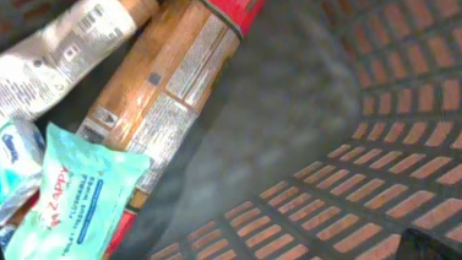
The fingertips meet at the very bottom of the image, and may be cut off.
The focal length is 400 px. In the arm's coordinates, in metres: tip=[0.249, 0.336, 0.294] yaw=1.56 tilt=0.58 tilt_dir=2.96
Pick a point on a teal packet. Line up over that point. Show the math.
Teal packet: pixel (64, 232)
Going straight down, the gripper lands at: (168, 185)
Error right in the image ≈ -0.076 m
Error up in the image ≈ -0.030 m
Image right, in the arm's axes = (cos(yaw), sin(yaw)) = (cos(1.56), sin(1.56)) = (0.011, 1.000)
Image up, in the arm's axes = (-sin(yaw), cos(yaw)) = (-1.000, 0.011)
Move = error right × image right + error up × image up = -0.076 × (0.011, 1.000) + (-0.030) × (-1.000, 0.011) = (0.029, -0.076) m
Target = tip + move = (0.249, 0.336) + (0.029, -0.076) = (0.278, 0.260) m
Distance to move = √(0.029² + (-0.076)²) = 0.081 m
Lined up before moving (within 0.02 m)? 0.081 ≥ 0.02, so no
